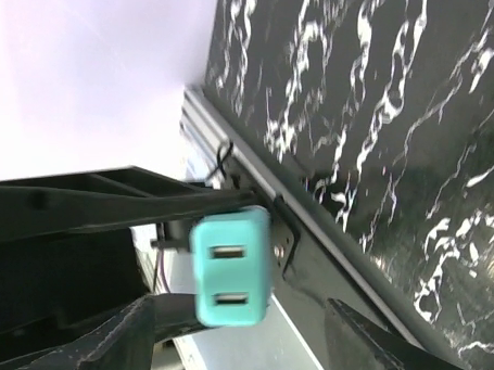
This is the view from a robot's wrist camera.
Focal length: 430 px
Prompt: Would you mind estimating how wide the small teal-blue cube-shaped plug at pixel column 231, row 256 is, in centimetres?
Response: Around 2.8 cm across.

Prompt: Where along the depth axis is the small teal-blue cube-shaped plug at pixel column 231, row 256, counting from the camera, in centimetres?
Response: It's about 15.5 cm away.

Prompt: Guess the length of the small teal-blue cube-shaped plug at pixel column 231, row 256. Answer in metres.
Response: Looks like 0.042 m.

